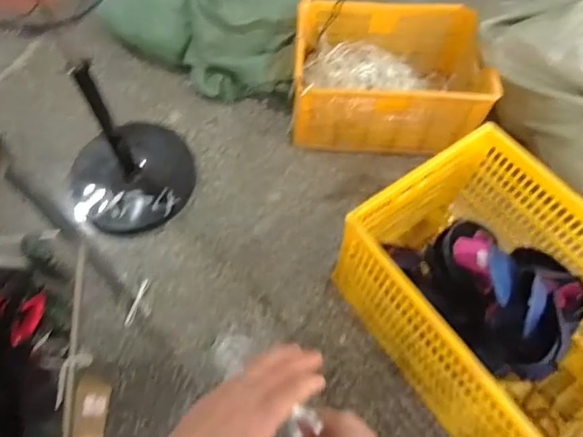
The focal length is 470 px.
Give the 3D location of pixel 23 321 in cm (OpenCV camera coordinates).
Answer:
(-50.4, 18.9, 87.9)

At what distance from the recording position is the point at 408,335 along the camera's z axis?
1.14 meters

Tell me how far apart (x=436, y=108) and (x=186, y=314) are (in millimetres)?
990

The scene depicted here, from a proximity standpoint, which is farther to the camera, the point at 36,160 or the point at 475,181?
the point at 36,160

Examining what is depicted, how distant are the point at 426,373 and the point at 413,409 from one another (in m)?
0.19

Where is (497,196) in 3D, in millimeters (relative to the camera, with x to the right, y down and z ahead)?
(555, -68, 1315)

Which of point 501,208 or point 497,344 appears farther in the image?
point 501,208

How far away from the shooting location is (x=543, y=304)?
1.04 meters

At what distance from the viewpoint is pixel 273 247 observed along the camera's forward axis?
1.49m

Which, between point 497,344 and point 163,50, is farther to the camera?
point 163,50

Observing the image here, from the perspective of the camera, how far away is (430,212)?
152.0 cm

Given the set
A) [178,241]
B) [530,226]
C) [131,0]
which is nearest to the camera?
[530,226]

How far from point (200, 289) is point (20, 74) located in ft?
3.78

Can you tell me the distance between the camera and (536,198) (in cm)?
119.6

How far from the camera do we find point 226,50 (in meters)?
1.62

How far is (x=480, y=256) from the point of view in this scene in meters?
1.23

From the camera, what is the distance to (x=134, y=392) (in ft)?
4.24

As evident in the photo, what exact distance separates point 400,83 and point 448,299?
30.28 inches

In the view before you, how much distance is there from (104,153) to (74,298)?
24.74 inches

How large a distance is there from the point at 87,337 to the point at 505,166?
1212mm

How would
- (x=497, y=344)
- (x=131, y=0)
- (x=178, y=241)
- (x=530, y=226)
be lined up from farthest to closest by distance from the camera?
(x=131, y=0) > (x=178, y=241) > (x=530, y=226) > (x=497, y=344)

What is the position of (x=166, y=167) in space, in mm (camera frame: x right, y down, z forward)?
(-430, -177, 1558)

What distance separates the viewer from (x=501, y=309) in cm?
108.9
